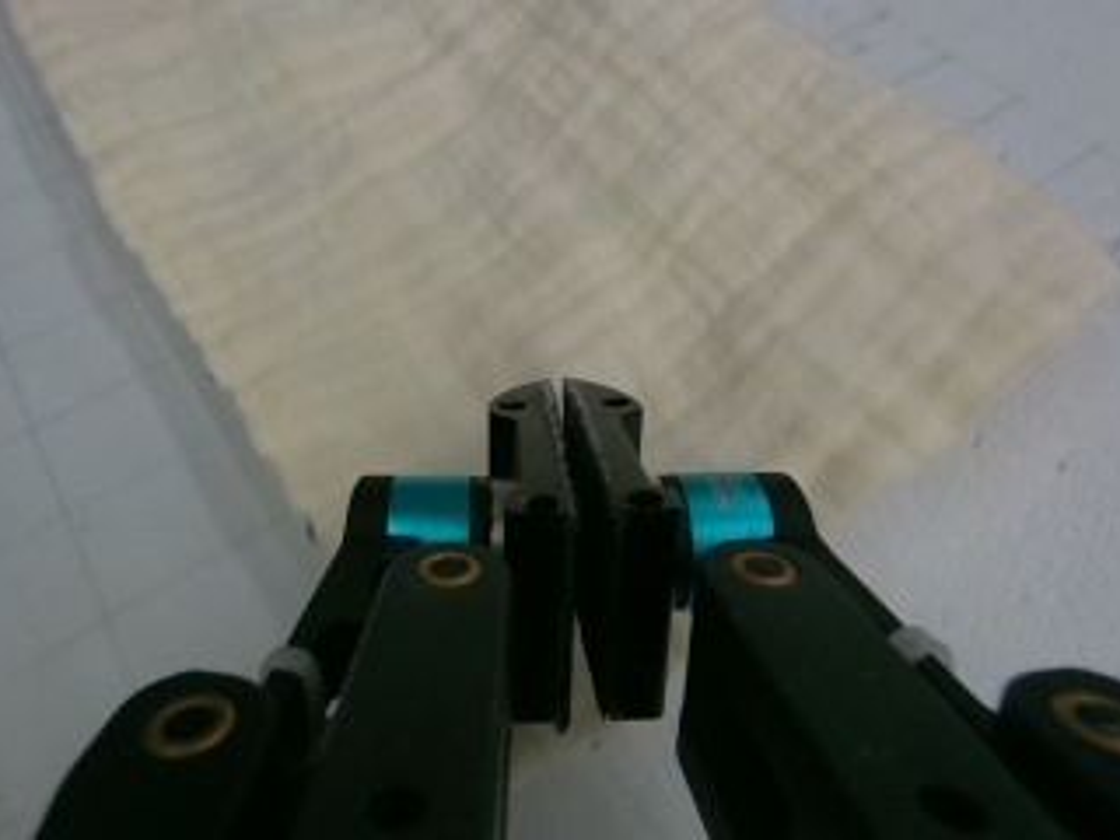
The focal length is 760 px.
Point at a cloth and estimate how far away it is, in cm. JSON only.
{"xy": [526, 194], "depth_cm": 15.8}
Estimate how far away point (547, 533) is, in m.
0.076
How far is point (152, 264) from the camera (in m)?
0.151
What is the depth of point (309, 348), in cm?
14.0
